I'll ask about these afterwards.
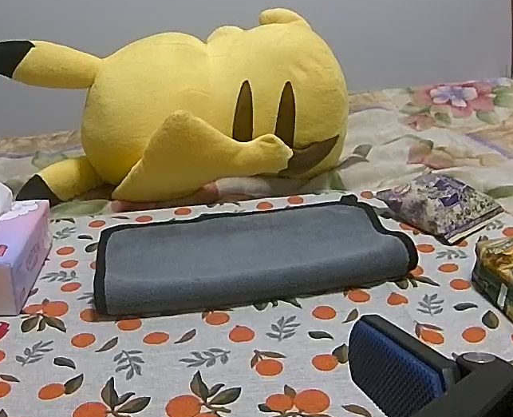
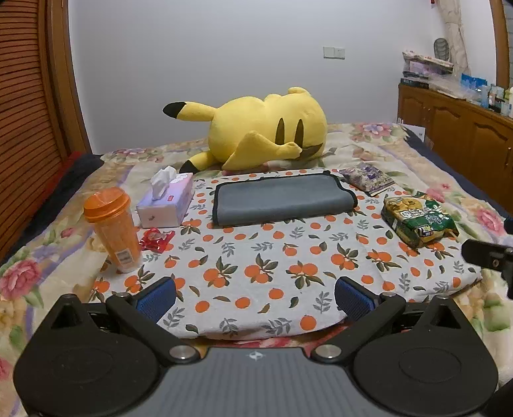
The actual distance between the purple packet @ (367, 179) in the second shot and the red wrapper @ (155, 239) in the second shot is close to 506 mm.
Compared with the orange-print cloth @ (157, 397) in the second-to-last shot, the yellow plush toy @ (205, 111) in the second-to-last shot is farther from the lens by 385 mm.
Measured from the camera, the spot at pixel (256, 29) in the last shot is 1405 mm away.
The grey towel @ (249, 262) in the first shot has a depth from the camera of 565 mm.
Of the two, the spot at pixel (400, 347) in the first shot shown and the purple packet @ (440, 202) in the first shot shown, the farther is the purple packet @ (440, 202) in the first shot shown.
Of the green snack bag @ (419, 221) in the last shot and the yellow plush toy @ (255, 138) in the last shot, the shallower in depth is the green snack bag.
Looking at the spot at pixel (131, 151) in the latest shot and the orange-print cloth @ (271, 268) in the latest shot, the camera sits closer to the orange-print cloth @ (271, 268) in the latest shot.
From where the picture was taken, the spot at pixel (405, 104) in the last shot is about 1625 mm away.
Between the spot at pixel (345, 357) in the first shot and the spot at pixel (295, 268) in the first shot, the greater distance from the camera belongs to the spot at pixel (295, 268) in the first shot.
